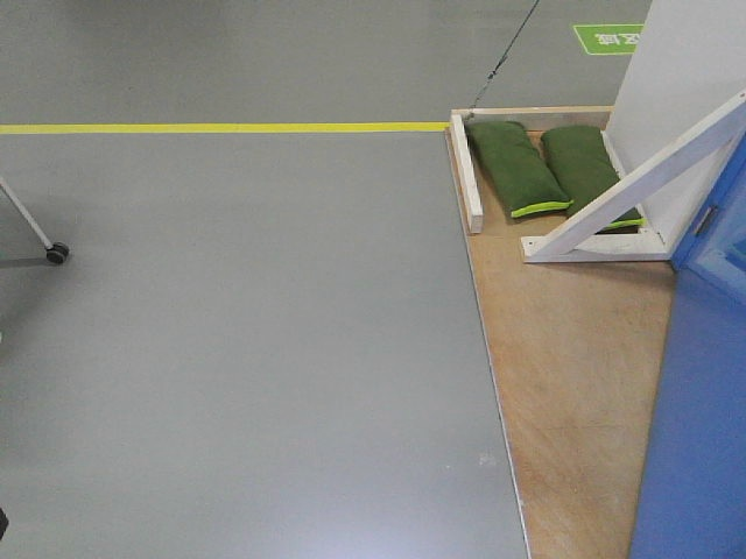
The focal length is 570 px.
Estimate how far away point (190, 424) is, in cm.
139.4
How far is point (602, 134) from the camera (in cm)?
203.3
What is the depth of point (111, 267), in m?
1.722
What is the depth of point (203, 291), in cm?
165.0
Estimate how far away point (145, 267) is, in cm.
172.7
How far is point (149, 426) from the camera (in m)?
1.392
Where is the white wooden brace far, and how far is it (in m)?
(583, 245), 1.665 m
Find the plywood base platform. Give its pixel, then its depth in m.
(576, 351), 1.498 m
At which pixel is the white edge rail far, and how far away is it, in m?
(596, 115), 2.036 m
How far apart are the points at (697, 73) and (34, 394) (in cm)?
186.4
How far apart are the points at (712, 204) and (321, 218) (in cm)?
109.0
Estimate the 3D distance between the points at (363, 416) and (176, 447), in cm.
44.9
